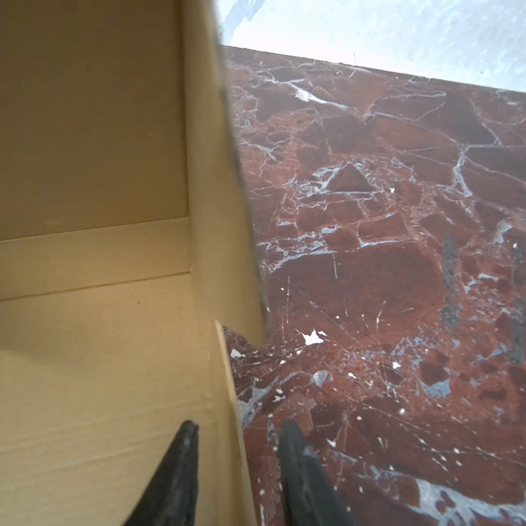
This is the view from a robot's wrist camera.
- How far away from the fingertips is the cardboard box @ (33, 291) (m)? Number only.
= 0.16
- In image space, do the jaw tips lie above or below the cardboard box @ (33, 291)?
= below
